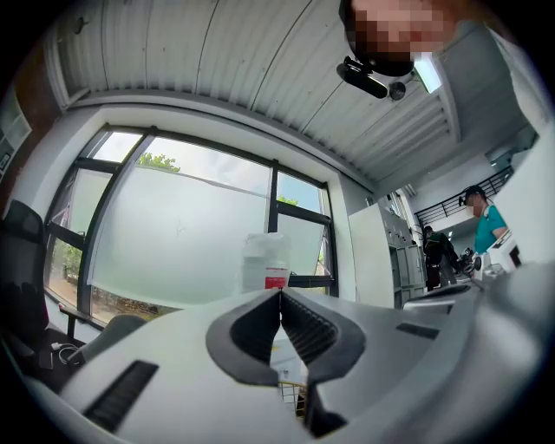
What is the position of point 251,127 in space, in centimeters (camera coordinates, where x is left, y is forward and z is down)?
(29.3, 130.2, -109.6)

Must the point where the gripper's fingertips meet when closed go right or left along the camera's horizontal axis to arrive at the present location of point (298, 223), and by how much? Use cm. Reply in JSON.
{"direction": "right", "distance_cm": 24.9}

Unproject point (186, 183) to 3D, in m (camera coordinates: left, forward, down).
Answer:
(0.907, 1.119, -0.381)

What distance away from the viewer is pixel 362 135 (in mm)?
1420

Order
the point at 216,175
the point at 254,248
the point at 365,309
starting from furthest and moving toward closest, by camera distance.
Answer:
1. the point at 216,175
2. the point at 254,248
3. the point at 365,309

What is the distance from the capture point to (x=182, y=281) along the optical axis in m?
0.862

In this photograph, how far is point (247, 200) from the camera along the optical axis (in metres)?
1.359

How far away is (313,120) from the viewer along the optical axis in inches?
53.05

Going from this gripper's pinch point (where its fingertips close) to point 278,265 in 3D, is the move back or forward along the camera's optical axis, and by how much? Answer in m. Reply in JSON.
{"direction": "forward", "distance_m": 0.467}

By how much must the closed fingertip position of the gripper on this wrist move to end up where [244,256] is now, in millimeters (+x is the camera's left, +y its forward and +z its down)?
(161, 472, 107)

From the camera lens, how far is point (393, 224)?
4.051 ft

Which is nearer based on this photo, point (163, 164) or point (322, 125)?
point (163, 164)

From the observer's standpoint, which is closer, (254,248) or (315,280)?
(254,248)

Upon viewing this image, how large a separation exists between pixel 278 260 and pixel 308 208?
1.258 meters

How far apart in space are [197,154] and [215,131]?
34.0 cm

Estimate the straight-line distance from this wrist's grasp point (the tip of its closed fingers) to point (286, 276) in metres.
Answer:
0.530

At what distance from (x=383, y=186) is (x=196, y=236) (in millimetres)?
3093

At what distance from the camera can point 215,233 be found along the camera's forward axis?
1.108 m

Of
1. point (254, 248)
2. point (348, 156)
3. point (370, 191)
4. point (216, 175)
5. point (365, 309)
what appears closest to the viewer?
point (365, 309)

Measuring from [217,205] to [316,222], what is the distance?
3.942ft

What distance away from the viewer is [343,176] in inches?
72.73

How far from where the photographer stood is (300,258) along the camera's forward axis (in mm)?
1413

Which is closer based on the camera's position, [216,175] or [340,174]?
[216,175]

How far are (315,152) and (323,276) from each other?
1565mm

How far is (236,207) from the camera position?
50.32 inches

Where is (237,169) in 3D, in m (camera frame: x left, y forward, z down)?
(0.469, 1.432, -0.611)

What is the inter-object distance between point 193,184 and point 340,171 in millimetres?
2003
